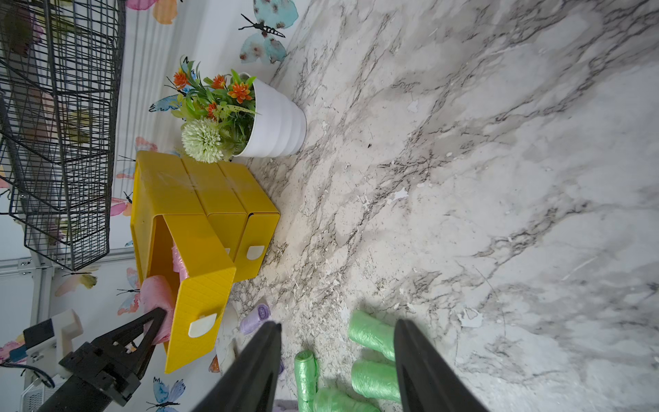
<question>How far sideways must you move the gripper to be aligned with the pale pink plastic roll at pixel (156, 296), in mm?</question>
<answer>My estimate is 280 mm left.</answer>
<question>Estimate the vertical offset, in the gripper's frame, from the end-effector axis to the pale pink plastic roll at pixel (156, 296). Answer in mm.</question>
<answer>Go 198 mm down.</answer>
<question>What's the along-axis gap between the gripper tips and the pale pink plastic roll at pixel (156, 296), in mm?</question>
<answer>About 202 mm.</answer>
